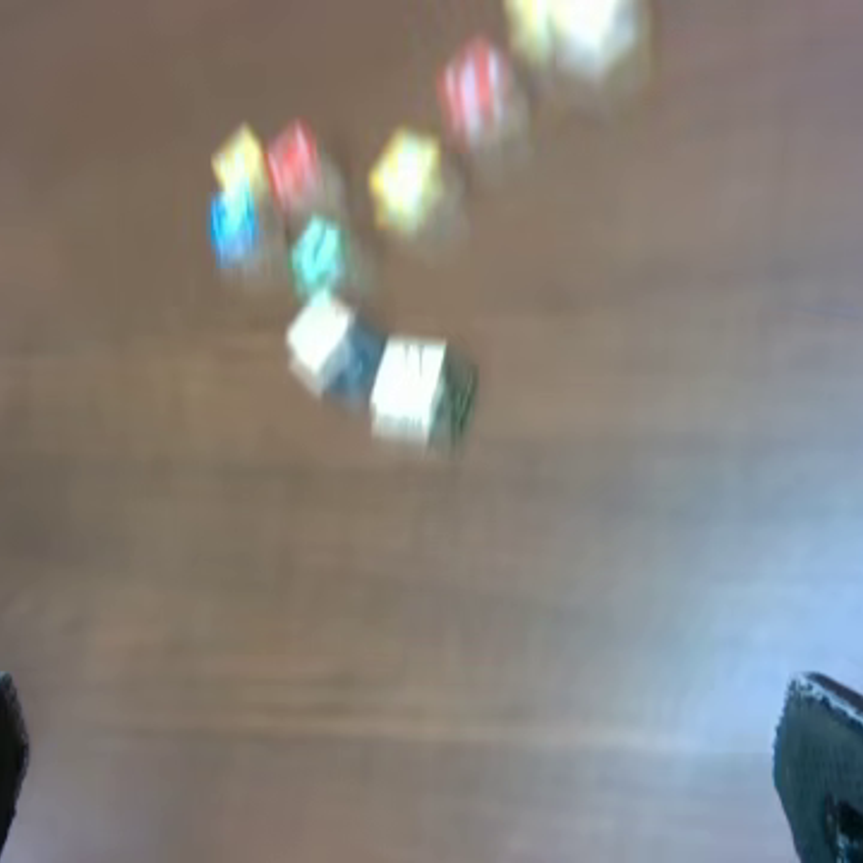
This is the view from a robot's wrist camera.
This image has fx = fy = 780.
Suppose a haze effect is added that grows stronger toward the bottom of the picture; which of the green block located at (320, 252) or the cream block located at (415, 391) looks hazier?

the cream block

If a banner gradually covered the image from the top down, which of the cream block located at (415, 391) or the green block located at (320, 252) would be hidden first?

the green block

